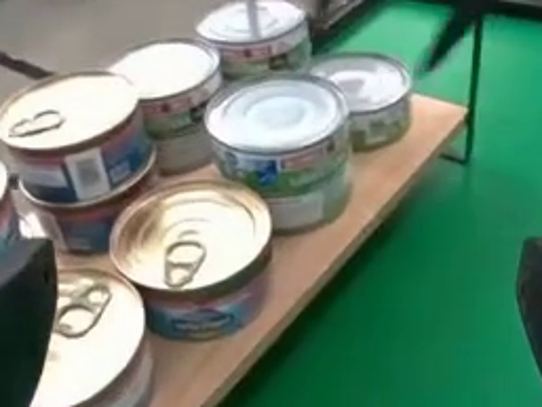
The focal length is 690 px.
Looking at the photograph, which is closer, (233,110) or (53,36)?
(233,110)

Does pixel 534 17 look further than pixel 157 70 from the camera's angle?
Yes

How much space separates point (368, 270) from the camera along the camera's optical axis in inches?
17.63

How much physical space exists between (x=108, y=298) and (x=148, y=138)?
4.79 inches

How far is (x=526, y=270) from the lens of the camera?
0.351 feet

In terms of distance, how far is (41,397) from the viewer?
0.29 meters

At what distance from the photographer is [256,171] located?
384mm

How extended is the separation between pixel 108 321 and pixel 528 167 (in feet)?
1.10

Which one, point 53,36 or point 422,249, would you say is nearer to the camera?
point 422,249

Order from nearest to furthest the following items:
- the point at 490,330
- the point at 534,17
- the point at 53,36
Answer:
the point at 490,330, the point at 534,17, the point at 53,36

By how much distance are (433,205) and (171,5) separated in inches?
104.05

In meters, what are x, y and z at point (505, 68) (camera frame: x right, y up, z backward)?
(0.209, 0.122, -0.617)

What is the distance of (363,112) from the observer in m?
0.45

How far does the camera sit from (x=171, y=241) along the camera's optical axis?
1.177 feet

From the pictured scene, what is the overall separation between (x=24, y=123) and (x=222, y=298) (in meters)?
0.16

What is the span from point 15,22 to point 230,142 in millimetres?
2937

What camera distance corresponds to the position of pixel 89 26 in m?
2.85

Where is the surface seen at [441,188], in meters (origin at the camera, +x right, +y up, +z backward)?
(0.122, 0.011, -0.501)

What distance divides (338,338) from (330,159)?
10.5 centimetres

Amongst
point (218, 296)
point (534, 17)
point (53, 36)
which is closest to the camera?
point (218, 296)

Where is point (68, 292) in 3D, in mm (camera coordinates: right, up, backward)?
(-101, -44, -337)

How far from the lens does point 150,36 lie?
8.883ft

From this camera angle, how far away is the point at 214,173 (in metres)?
0.46
